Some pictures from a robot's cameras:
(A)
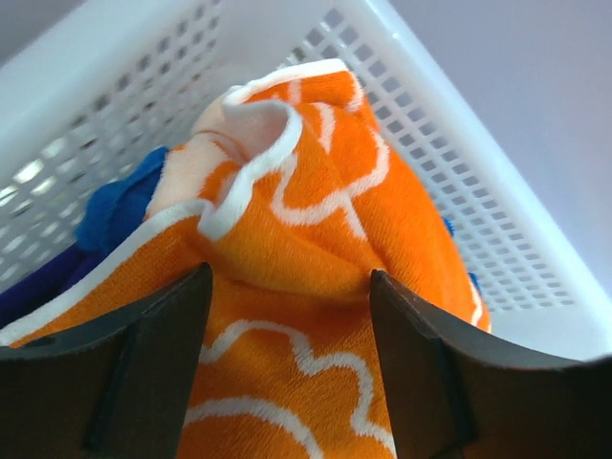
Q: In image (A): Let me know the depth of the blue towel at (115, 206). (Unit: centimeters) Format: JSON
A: {"estimate_cm": 14.7}
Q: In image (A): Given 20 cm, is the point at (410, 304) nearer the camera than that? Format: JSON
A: {"estimate": true}
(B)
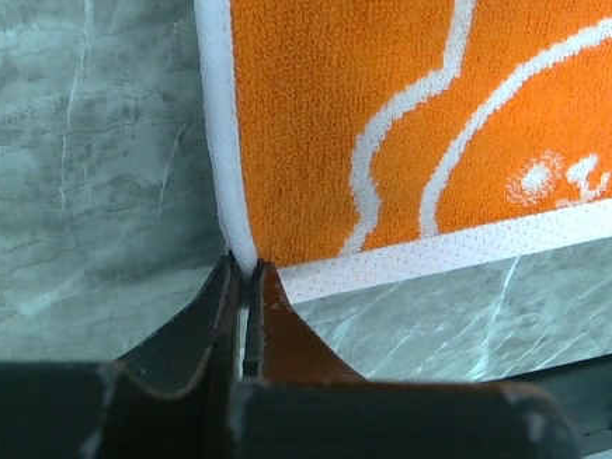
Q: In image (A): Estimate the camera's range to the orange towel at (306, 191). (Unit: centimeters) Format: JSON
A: {"estimate_cm": 13.6}
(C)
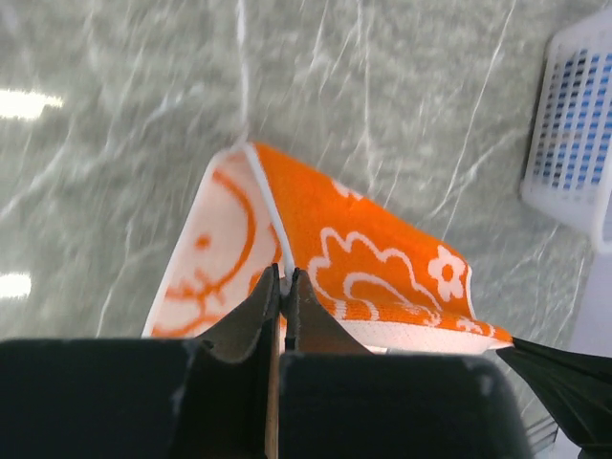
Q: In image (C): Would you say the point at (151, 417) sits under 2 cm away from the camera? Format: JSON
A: {"estimate": false}
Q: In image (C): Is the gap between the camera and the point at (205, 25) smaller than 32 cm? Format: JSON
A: {"estimate": true}
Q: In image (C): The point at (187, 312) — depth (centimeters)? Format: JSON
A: {"estimate_cm": 27.5}
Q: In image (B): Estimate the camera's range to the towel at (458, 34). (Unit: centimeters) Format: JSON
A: {"estimate_cm": 12.5}
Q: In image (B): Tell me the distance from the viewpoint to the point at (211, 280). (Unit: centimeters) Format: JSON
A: {"estimate_cm": 12.5}
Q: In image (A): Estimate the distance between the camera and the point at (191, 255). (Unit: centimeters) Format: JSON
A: {"estimate_cm": 13.5}
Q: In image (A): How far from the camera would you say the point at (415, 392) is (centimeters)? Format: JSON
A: {"estimate_cm": 8.8}
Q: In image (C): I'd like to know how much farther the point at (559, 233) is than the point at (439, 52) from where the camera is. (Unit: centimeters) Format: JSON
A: {"estimate_cm": 19.7}
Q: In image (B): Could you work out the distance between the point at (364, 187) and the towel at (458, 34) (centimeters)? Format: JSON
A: {"estimate_cm": 4.4}
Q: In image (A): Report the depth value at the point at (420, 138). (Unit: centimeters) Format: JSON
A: {"estimate_cm": 19.9}
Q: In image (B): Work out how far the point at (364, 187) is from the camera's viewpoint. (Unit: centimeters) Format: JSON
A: {"estimate_cm": 14.6}
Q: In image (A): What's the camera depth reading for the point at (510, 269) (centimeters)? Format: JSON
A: {"estimate_cm": 24.4}
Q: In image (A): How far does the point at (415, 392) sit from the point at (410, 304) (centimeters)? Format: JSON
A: {"estimate_cm": 2.4}
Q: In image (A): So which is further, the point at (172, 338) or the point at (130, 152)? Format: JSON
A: {"estimate": "point at (130, 152)"}
